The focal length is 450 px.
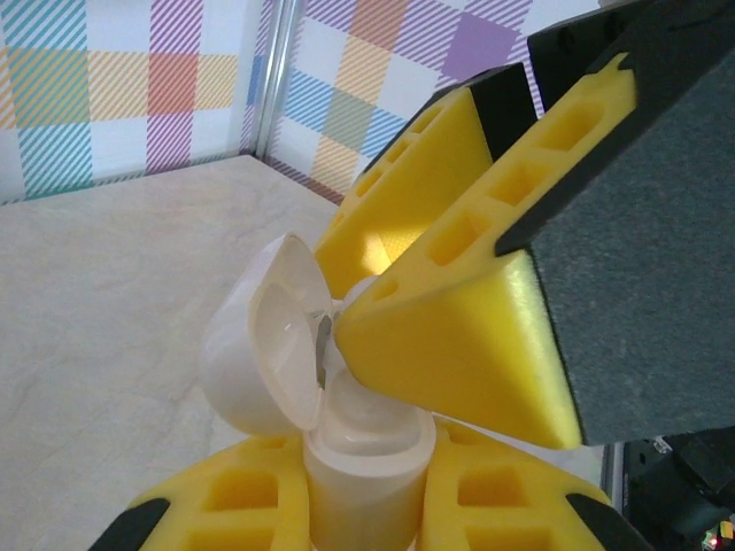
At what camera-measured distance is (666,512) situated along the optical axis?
413 millimetres

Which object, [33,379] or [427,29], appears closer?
[33,379]

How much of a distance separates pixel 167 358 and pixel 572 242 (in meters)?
0.426

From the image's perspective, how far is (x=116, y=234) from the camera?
1.770ft

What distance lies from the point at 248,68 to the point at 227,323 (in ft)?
2.740

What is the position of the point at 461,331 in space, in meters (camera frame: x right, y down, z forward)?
(0.013, 0.007, 0.061)

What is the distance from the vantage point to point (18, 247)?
18.63 inches

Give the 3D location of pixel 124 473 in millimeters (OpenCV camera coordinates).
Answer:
(-171, 142, 323)

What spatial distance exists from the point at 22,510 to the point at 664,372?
36.9cm

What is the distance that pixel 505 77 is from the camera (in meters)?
0.116

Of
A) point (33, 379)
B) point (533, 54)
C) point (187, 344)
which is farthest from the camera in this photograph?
point (187, 344)

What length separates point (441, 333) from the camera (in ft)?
0.207

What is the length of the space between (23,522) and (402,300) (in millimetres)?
342

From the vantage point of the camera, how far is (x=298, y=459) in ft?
0.227

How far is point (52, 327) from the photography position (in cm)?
40.5

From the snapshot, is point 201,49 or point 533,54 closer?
point 533,54

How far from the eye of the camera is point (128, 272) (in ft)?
1.620

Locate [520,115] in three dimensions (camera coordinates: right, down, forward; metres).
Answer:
(0.042, -0.043, 0.119)

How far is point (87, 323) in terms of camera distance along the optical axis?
0.421 meters

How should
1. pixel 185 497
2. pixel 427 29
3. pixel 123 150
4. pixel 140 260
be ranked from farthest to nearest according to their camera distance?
pixel 427 29 → pixel 123 150 → pixel 140 260 → pixel 185 497

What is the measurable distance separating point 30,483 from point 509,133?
0.364 meters

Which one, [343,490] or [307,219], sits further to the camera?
[307,219]

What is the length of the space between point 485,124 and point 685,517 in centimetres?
46.2
